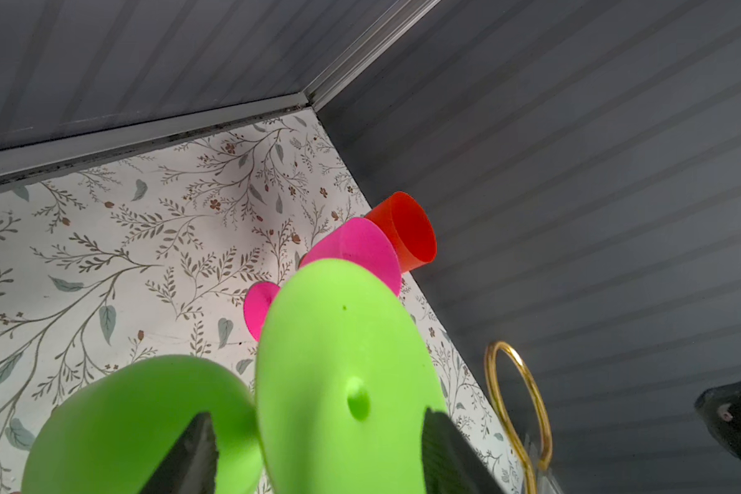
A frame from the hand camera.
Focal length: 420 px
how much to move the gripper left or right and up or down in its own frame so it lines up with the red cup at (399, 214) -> Move 4.0 in to the right and 6.1 in down.
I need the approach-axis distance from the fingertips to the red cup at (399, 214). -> That'd be 15.0 in.
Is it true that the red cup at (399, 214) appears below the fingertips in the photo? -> No.
